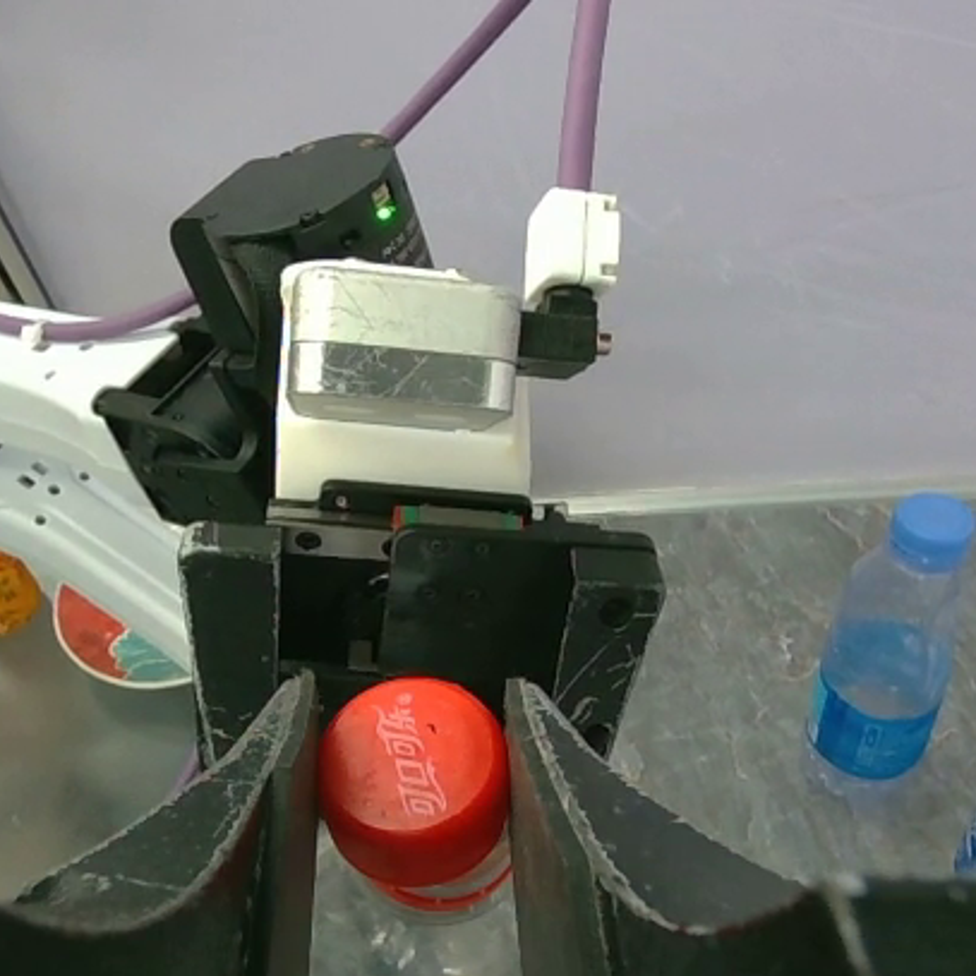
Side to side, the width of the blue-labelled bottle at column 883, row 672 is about 0.056 meters.
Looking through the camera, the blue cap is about 0.398 meters away.
